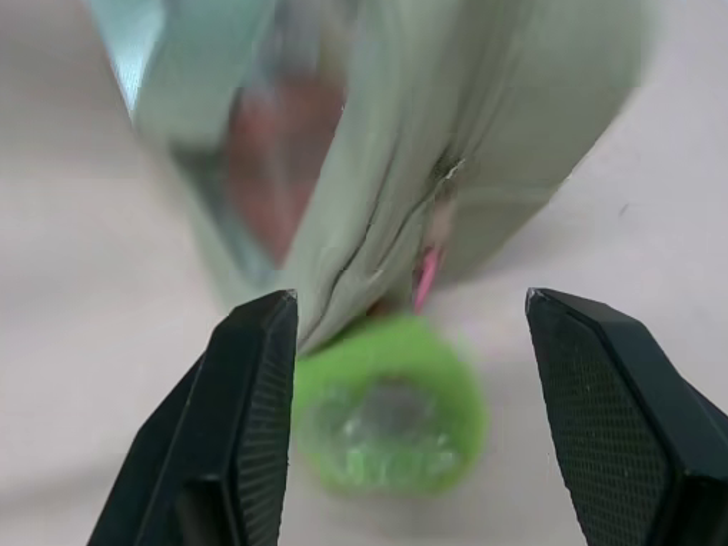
(1) Tell me the distance between the camera and the surface at (158,480). Report lengths in cm.
Solution: Around 6 cm.
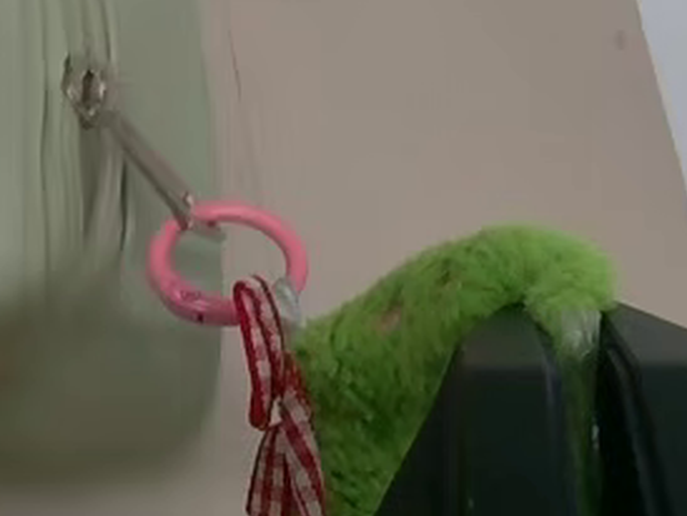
(2) Tell me the distance between the camera and the surface at (625,51). Report lengths in cm.
Solution: Around 68 cm.
